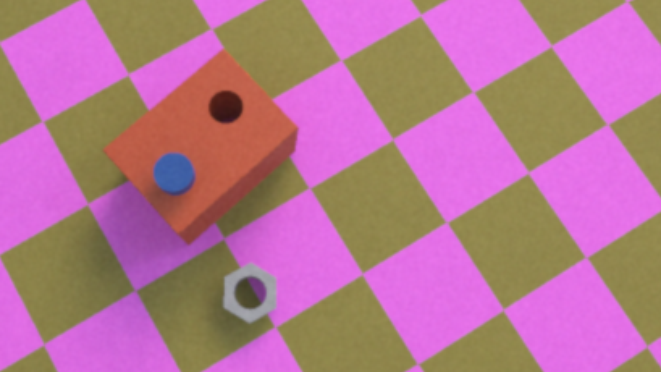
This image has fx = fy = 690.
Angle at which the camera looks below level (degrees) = 78
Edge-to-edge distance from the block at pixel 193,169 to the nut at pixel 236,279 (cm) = 2.6
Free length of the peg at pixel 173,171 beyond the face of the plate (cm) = 1.0
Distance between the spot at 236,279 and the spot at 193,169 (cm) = 6.5
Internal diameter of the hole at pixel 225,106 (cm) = 1.7
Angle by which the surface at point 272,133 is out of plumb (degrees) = 90
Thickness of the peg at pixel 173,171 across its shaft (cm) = 1.8
